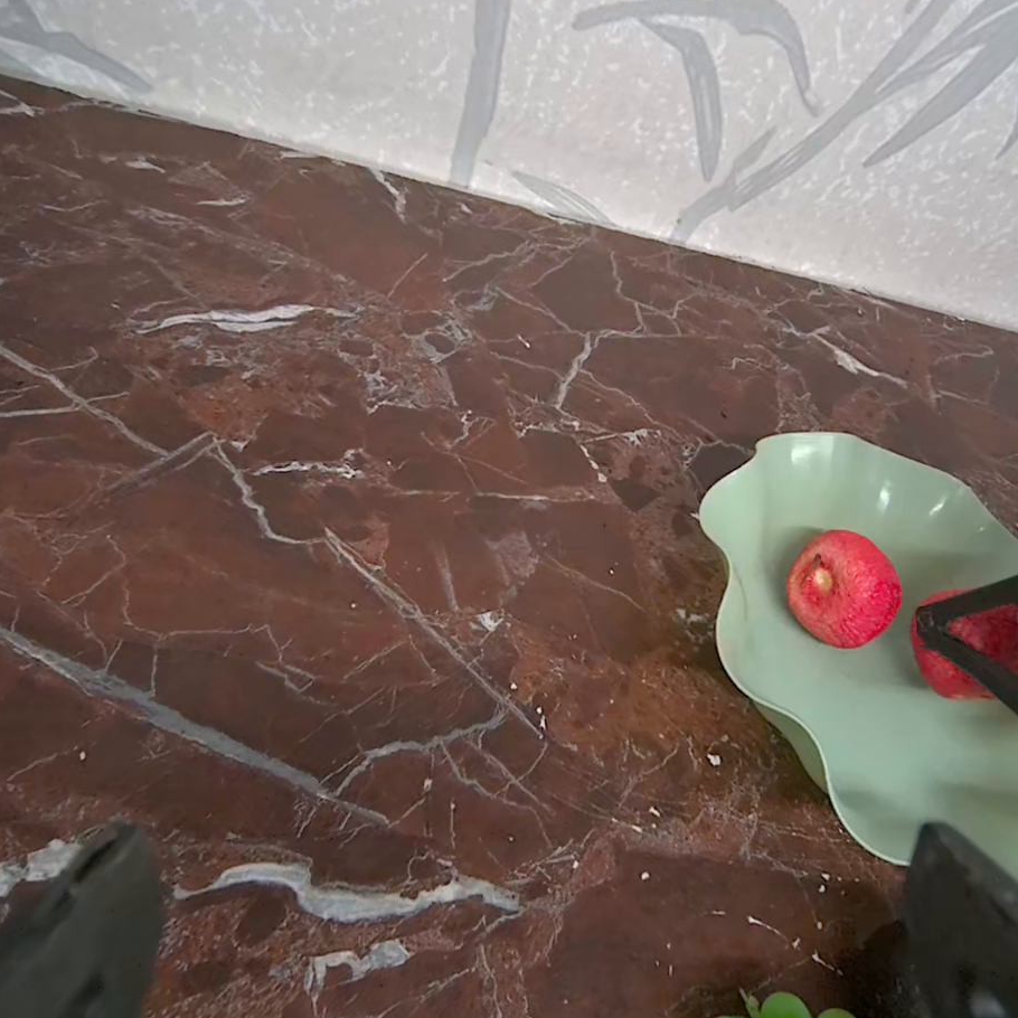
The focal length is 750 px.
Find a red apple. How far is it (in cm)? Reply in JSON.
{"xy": [844, 586], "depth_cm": 38.7}
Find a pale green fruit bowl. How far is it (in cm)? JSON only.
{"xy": [911, 759], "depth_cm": 38.5}
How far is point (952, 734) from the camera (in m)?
0.398
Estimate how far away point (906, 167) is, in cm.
65.2
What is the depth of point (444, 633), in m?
0.360
